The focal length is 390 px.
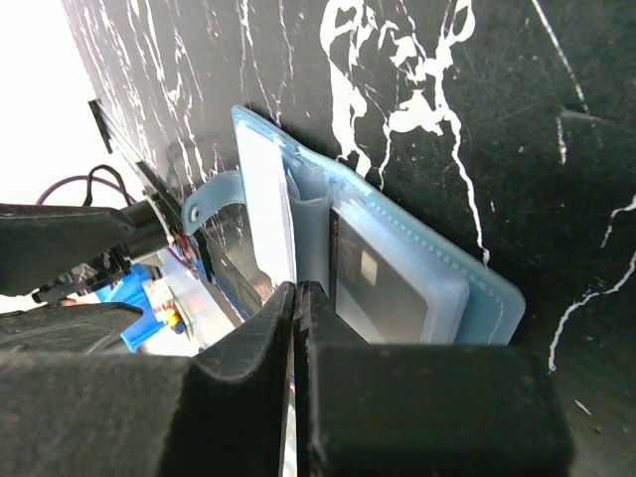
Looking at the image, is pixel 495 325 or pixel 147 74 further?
pixel 147 74

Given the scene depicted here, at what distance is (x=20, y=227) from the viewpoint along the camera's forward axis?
144 millimetres

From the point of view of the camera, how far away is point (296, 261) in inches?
6.56

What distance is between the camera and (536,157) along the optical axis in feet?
0.28

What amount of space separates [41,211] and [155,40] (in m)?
0.16

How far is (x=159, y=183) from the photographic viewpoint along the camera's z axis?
1.513 ft

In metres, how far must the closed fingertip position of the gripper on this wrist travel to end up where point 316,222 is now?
0.03

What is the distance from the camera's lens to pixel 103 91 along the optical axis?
50.7 cm

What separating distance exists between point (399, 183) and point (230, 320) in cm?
37.3

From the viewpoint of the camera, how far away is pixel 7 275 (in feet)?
0.53

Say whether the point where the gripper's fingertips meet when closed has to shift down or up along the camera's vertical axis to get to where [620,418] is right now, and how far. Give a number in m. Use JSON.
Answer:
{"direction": "down", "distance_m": 0.026}

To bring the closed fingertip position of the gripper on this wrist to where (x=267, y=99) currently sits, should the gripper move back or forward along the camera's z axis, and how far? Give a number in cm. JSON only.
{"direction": "forward", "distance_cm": 2.1}

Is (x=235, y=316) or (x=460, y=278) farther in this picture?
(x=235, y=316)

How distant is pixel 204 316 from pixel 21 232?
49.3 cm

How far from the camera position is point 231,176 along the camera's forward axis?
0.678 feet

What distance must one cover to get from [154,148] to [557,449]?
430mm

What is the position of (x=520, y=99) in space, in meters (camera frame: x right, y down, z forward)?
(0.043, -0.030, 0.083)

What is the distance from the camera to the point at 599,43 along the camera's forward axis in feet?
0.22

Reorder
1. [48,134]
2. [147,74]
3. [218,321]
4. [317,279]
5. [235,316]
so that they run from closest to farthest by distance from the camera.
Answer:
[317,279] → [147,74] → [235,316] → [218,321] → [48,134]

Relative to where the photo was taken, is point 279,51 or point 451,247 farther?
point 279,51

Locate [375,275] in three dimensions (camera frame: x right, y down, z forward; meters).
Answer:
(0.020, 0.012, 0.137)

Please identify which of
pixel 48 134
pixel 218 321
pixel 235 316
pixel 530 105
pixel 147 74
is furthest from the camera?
pixel 48 134

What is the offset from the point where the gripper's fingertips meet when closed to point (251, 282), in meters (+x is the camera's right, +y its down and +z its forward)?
(-0.045, 0.015, 0.162)

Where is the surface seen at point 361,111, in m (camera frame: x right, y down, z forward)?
(0.014, -0.042, 0.125)

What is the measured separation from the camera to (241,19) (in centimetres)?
16.0

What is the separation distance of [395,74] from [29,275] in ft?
0.55
